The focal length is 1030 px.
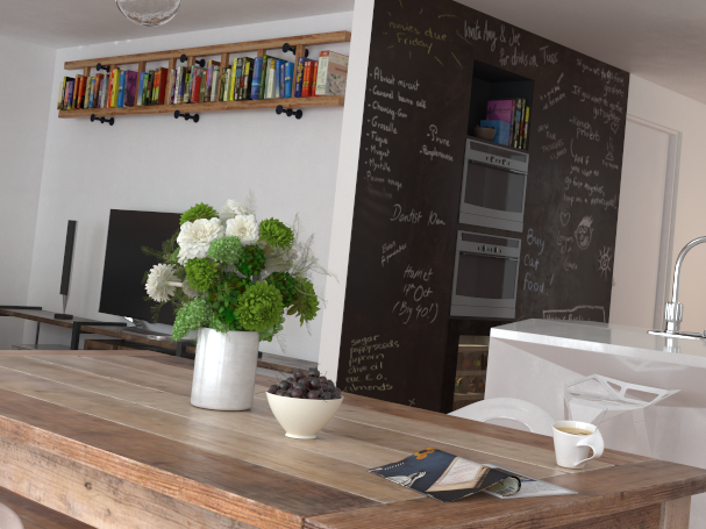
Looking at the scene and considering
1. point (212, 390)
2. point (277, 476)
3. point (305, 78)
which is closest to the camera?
point (277, 476)

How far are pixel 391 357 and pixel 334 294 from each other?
1.56ft

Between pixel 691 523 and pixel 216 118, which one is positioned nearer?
pixel 691 523

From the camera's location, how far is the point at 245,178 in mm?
6456

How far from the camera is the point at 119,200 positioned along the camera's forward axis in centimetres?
743

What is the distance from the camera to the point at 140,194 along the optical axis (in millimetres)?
7252

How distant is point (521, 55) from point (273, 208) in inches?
68.2

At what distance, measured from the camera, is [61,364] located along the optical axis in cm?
275

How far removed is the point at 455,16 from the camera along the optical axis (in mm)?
5427

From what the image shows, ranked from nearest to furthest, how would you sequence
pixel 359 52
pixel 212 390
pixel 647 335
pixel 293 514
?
1. pixel 293 514
2. pixel 212 390
3. pixel 647 335
4. pixel 359 52

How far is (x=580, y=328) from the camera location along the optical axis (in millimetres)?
4003

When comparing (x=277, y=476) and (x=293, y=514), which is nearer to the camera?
(x=293, y=514)

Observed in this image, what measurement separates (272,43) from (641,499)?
4.81 meters

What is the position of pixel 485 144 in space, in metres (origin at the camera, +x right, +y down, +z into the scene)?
(0.74, -0.67, 5.67)

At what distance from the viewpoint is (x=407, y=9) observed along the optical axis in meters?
5.17

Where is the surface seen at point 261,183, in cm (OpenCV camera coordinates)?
(-56, -50, 635)

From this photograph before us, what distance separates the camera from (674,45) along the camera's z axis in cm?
586

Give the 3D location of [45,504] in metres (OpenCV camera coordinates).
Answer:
(-0.54, 0.42, 1.90)

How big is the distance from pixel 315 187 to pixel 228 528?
453 centimetres

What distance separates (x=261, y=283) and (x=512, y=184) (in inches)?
148

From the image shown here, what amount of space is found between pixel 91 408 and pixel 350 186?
305 cm

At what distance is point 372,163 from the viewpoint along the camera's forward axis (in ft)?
16.6

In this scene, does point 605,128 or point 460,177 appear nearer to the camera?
point 460,177
